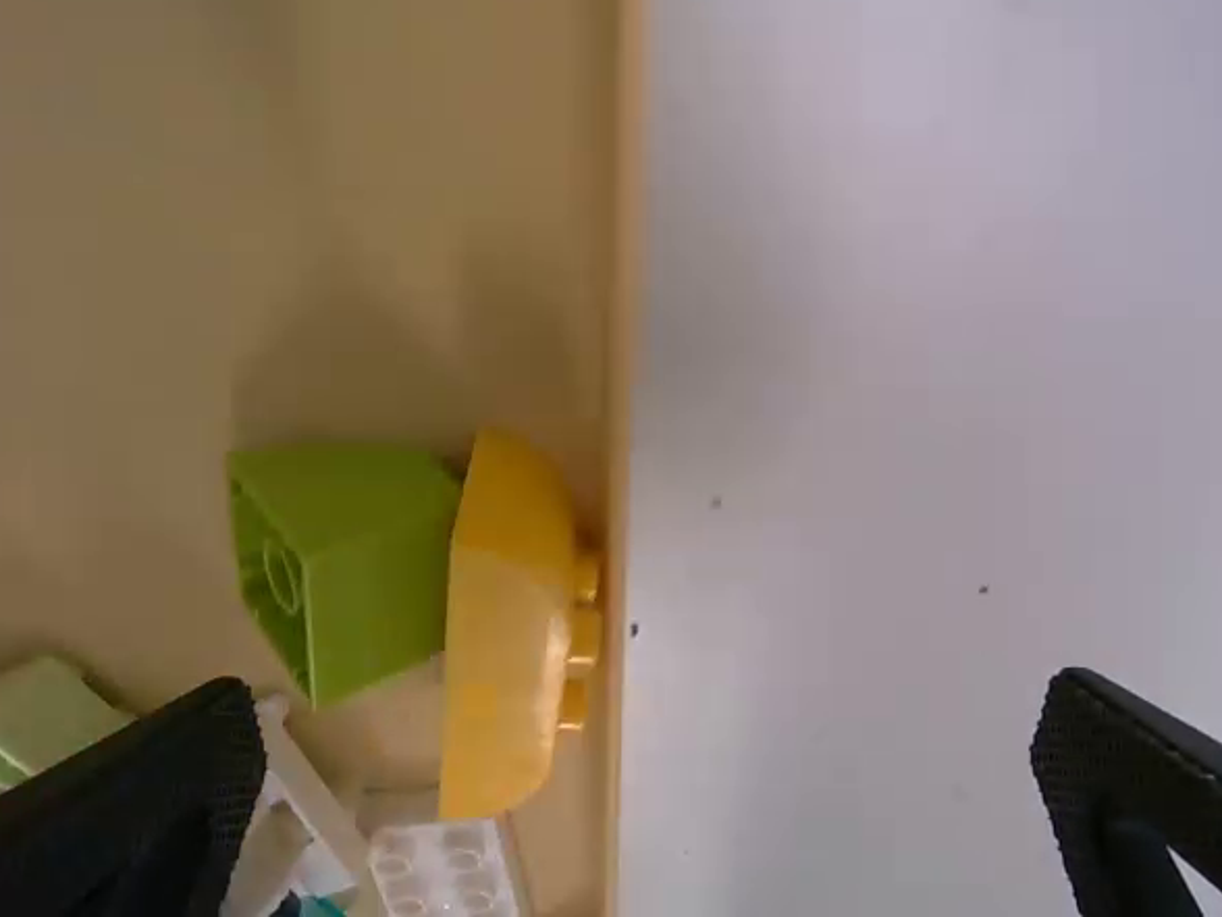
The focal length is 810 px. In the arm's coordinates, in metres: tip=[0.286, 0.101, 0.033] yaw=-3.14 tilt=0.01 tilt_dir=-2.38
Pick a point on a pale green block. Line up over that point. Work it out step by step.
Pale green block: at (38, 726)
Going straight down, the gripper lands at: (648, 465)
Error right in the picture ≈ -0.112 m
Error up in the picture ≈ -0.041 m
Picture right, in the arm's axes = (cos(yaw), sin(yaw)) = (cos(-3.14), sin(-3.14)) = (-1.000, -0.002)
Picture up, in the arm's axes = (-sin(yaw), cos(yaw)) = (0.002, -1.000)
Move = error right × picture right + error up × picture up = -0.112 × (-1.000, -0.002) + (-0.041) × (0.002, -1.000) = (0.112, 0.041) m
New position = tip + move = (0.286, 0.101) + (0.112, 0.041) = (0.398, 0.142) m
Length of the move = √(0.112² + 0.041²) = 0.119 m
Lined up to begin with (within 0.02 m)? 0.119 ≥ 0.02, so no
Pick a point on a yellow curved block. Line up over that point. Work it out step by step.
Yellow curved block: at (508, 637)
Going straight down, the gripper lands at: (648, 465)
Error right in the picture ≈ -0.022 m
Error up in the picture ≈ -0.012 m
Picture right, in the arm's axes = (cos(yaw), sin(yaw)) = (cos(-3.14), sin(-3.14)) = (-1.000, -0.002)
Picture up, in the arm's axes = (-sin(yaw), cos(yaw)) = (0.002, -1.000)
Move = error right × picture right + error up × picture up = -0.022 × (-1.000, -0.002) + (-0.012) × (0.002, -1.000) = (0.022, 0.012) m
New position = tip + move = (0.286, 0.101) + (0.022, 0.012) = (0.308, 0.113) m
Length of the move = √(0.022² + 0.012²) = 0.025 m
Lined up to begin with (within 0.02 m)? 0.025 ≥ 0.02, so no
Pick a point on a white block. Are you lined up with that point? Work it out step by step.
White block: at (439, 874)
Going straight down, the gripper lands at: (648, 465)
Error right in the picture ≈ -0.050 m
Error up in the picture ≈ -0.107 m
Picture right, in the arm's axes = (cos(yaw), sin(yaw)) = (cos(-3.14), sin(-3.14)) = (-1.000, -0.002)
Picture up, in the arm's axes = (-sin(yaw), cos(yaw)) = (0.002, -1.000)
Move = error right × picture right + error up × picture up = -0.050 × (-1.000, -0.002) + (-0.107) × (0.002, -1.000) = (0.050, 0.107) m
New position = tip + move = (0.286, 0.101) + (0.050, 0.107) = (0.336, 0.208) m
Length of the move = √(0.050² + 0.107²) = 0.118 m
Lined up (within 0.02 m)? 0.118 ≥ 0.02, so no
